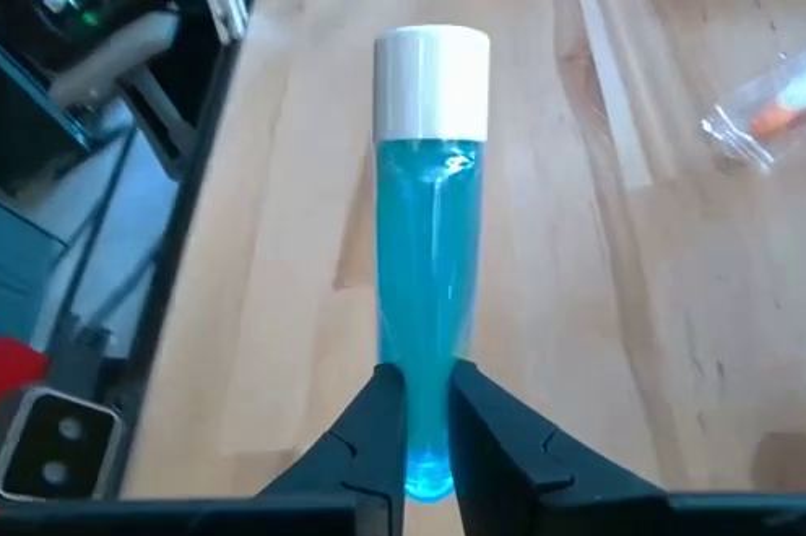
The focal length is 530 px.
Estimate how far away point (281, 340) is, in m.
0.23
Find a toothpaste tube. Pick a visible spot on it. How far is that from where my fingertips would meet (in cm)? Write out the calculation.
Where the fingertips would meet: pixel (431, 380), depth ≈ 10.9 cm
Toothpaste tube: pixel (426, 289), depth ≈ 10.0 cm
Forward = object depth − fingertip depth = 10.0 − 10.9 = -0.9 cm
Right of the fingertips ≈ -0.2 cm
Down from the fingertips ≈ -1.9 cm
Straight-line distance = √(forward² + right² + down²) = √((-0.9)² + (-0.2)² + (-1.9)²) = 2.1 cm
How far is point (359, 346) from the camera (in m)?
0.21
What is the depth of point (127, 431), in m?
0.24
